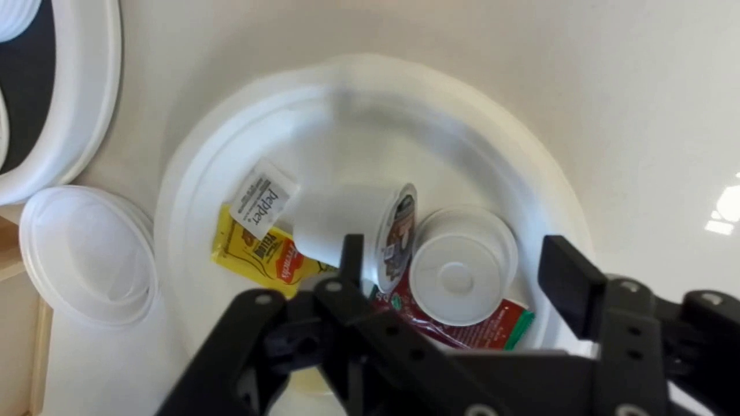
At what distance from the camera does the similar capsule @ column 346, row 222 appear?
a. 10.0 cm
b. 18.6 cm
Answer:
b
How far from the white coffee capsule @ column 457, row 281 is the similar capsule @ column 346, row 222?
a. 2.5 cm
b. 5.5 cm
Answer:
b
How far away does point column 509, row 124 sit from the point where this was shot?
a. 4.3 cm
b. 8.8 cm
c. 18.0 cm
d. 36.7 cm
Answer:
c
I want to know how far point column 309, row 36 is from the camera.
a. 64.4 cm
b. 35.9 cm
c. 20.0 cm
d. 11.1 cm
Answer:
c
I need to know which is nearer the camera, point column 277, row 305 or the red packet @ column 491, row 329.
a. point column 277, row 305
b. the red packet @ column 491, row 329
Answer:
a
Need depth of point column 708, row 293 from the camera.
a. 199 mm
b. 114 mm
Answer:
b
